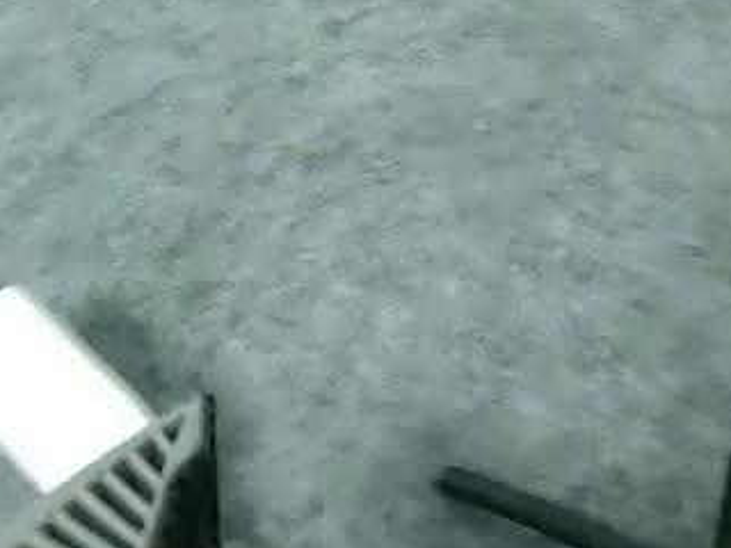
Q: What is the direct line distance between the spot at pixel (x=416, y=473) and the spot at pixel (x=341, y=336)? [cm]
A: 3 cm
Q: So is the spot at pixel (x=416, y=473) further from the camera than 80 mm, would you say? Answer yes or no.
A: yes
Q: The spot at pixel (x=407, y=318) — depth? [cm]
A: 21 cm
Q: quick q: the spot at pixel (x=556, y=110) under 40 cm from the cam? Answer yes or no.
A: yes
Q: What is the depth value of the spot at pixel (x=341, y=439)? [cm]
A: 20 cm
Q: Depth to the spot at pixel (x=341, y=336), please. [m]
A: 0.21 m
